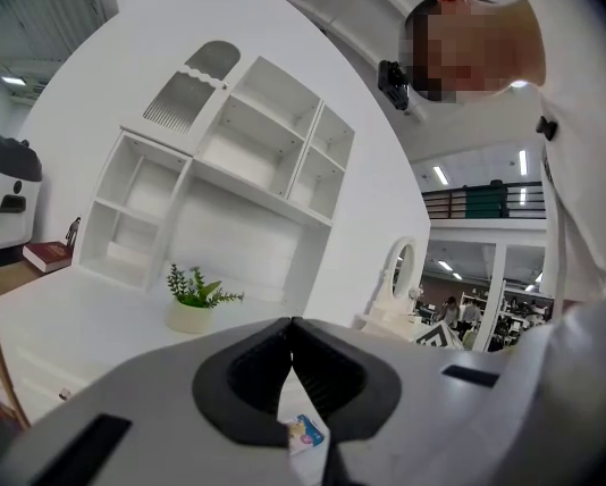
Pixel (282, 246) farther than pixel (304, 211) by, in cm?

From the camera, pixel (282, 246) is more distant than pixel (304, 211) by 23.7 centimeters.

From the camera, how far is pixel (234, 86), in cm?

The distance from the camera to pixel (234, 86) is 50.1 centimeters.

Depth estimate for pixel (195, 136), please. [cm]

Looking through the camera, pixel (195, 136) is about 46.4 centimeters away.

Please give distance of pixel (195, 136) from pixel (234, 86). [cm]

Going straight from pixel (195, 136) to pixel (234, 86) covers 28.3 centimeters.

Estimate depth: pixel (321, 173). [cm]

Pixel (321, 173) is at a depth of 98.0 centimeters.

Tell me the distance between the camera and pixel (383, 308). [cm]

In camera coordinates, pixel (383, 308) has a depth of 138.5 centimeters.

